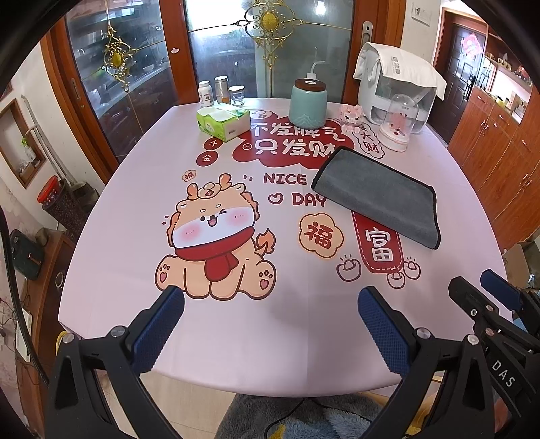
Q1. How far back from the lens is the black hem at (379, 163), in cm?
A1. 45.1 cm.

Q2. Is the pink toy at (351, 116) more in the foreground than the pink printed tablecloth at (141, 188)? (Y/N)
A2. N.

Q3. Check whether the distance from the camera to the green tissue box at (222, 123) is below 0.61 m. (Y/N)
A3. Y.

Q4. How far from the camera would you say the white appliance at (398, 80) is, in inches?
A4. 16.1 in.

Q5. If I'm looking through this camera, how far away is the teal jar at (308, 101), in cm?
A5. 47.5 cm.

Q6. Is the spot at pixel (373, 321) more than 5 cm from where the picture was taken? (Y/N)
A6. Y.

